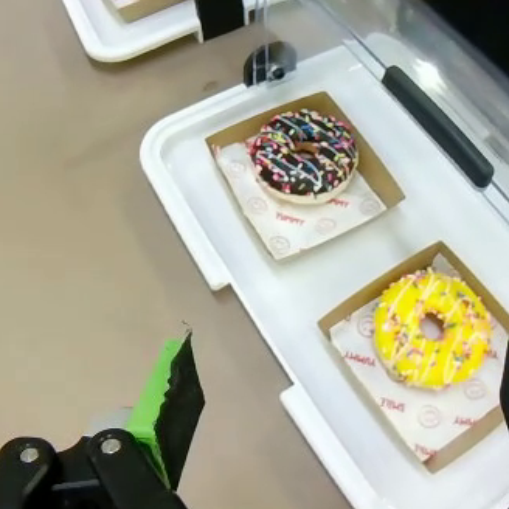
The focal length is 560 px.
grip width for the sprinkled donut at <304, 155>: 9.4 cm.
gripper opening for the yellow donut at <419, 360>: 9.0 cm.
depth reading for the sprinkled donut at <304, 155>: 49.2 cm.
